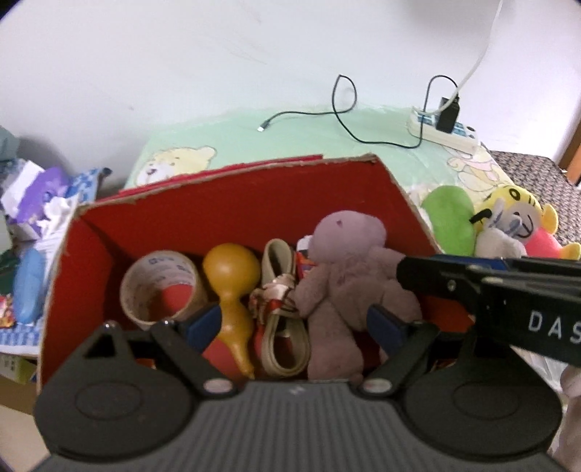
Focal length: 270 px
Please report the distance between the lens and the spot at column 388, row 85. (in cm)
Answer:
About 53.4 centimetres from the camera.
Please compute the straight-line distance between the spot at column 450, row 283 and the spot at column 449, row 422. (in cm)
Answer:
About 6.9 centimetres.
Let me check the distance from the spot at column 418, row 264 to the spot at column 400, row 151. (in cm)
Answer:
Close to 41.4 centimetres.
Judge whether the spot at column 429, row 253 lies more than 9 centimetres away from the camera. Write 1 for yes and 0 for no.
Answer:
1
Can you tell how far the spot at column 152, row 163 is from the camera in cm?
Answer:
It's 43.7 centimetres away.
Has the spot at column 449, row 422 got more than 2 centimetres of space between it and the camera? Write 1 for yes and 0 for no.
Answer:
1
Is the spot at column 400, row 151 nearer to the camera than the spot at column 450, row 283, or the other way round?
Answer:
Pretty sure it's the spot at column 450, row 283.
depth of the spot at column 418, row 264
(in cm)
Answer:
It's roughly 12.1 centimetres from the lens.
